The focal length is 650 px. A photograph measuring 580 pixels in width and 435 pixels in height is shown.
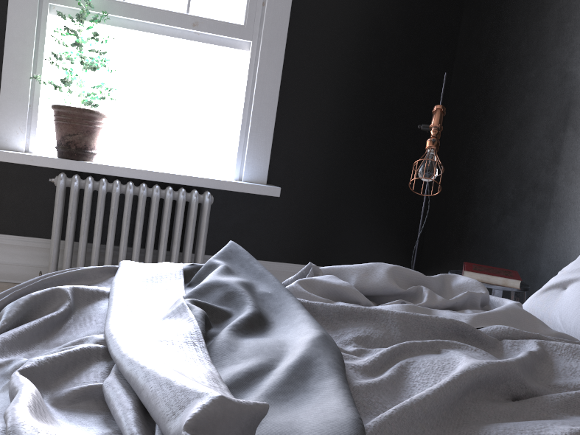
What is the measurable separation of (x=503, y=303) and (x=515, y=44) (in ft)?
8.75

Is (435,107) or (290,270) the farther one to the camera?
(290,270)

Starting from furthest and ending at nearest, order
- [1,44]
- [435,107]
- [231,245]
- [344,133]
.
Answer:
[344,133] > [1,44] > [435,107] > [231,245]

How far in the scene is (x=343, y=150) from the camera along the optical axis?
5039 millimetres

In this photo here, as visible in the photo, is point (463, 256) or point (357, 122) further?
point (357, 122)

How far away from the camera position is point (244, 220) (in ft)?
16.1

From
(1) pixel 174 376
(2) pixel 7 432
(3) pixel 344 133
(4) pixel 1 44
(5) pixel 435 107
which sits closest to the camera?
(2) pixel 7 432

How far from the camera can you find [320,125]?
4.97 meters

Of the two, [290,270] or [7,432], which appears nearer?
[7,432]

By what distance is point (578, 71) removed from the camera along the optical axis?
3.73 metres

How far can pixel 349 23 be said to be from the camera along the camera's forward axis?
4.93 m

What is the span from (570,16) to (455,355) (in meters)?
2.98

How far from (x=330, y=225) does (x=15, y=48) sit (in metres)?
2.53

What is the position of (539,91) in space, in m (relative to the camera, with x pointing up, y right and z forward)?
(0.78, 1.54, 4.06)

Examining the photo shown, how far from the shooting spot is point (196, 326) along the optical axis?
1444 millimetres

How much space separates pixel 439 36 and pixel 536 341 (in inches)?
149

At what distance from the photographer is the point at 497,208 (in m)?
4.35

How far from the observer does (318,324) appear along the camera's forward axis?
1597 millimetres

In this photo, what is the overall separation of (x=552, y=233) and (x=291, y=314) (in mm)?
2555

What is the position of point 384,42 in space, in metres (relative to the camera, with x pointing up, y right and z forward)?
(1.33, 0.72, 5.01)

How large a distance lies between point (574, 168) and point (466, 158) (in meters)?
1.20

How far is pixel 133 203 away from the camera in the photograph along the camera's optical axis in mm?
4703

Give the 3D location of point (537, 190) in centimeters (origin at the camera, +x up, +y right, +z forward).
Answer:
(16, 149, 395)
